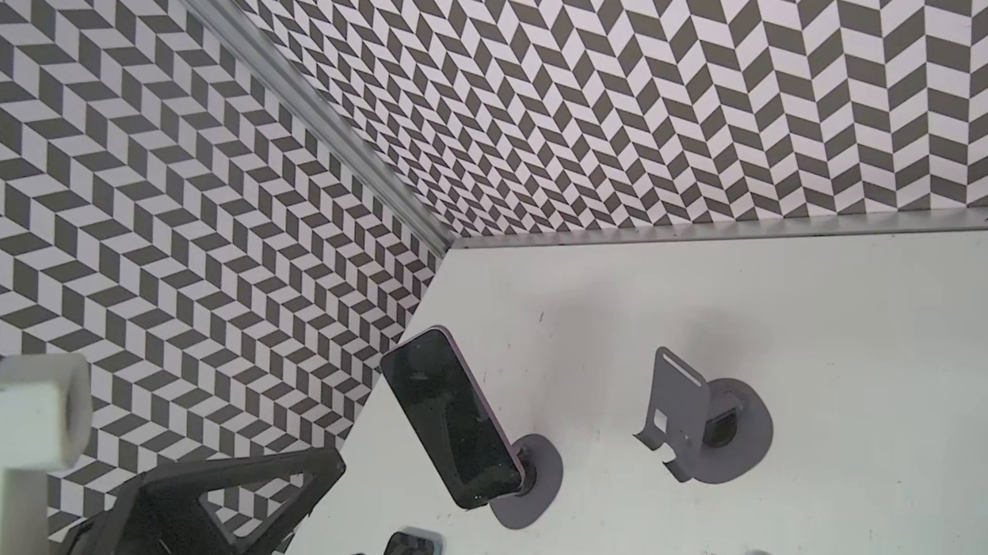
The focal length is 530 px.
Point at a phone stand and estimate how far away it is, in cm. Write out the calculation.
Pixel: (722, 446)
Edge pixels: (650, 404), (765, 455)
Size in the image = √((765 - 650)² + (455 - 404)²) = 126 px
True size ≈ 9.7 cm
Depth = focal length × true size / size in the image = 530 × 9.7 / 126 = 40.8 cm
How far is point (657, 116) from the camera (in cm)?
48.2
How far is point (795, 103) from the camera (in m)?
0.42
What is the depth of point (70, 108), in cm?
53.3
